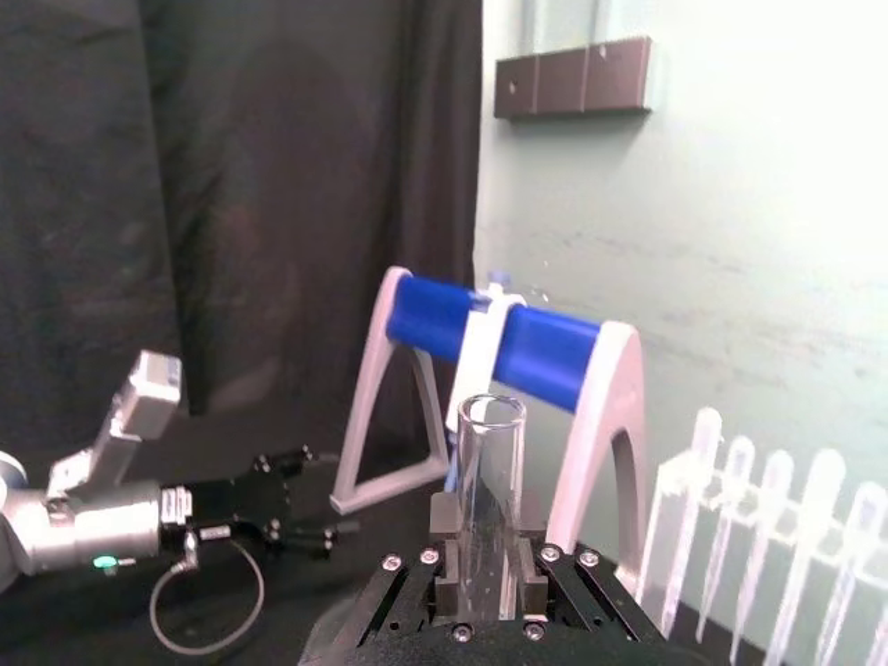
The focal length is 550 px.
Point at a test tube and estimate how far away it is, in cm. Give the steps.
Position in the image: (491, 419)
Endpoints: (459, 507), (519, 508)
Size in the image = √((519 - 459)² + (508 - 507)²) = 60 px
Physical size ≈ 1.5 cm
Distance = focal length × physical size / size in the image = 550 × 1.5 / 60 = 13.8 cm
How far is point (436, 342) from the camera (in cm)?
53.4
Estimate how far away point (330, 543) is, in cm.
44.2
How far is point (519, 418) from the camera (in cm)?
13.8
